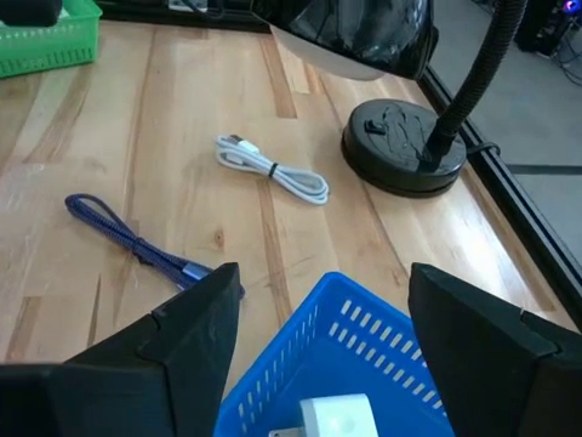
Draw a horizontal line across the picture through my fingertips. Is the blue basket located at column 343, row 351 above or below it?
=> In the picture, the blue basket located at column 343, row 351 is below the fingertips.
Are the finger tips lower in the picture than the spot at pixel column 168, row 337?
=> No.
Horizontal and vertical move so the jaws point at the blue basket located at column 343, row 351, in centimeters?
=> Move the gripper 2.1 cm right and 11.9 cm down.
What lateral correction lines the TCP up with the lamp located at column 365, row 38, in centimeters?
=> 3.3 cm right, roughly.
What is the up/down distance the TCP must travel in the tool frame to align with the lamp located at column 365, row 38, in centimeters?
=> It's 7.3 cm up.
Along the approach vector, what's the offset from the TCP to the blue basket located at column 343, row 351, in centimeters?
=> Approximately 11.5 cm.
